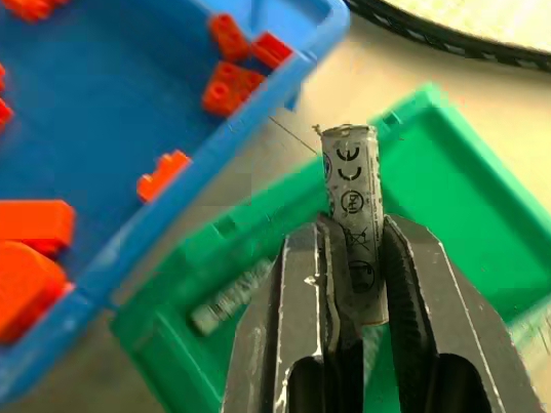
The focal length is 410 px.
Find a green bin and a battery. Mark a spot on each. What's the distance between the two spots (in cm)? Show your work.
Green bin: at (443, 179), depth ≈ 19.2 cm
Battery: at (350, 146), depth ≈ 8.9 cm
Gap across the image ≈ 5.4 cm
Depth gap = 19.2 − 8.9 = 10.3 cm
Straight-line distance = √(gap across the image² + depth gap²) = √(5.4² + 10.3²) = 11.6 cm
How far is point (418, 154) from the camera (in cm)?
19.5
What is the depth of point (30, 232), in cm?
17.8
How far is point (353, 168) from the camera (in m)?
0.089
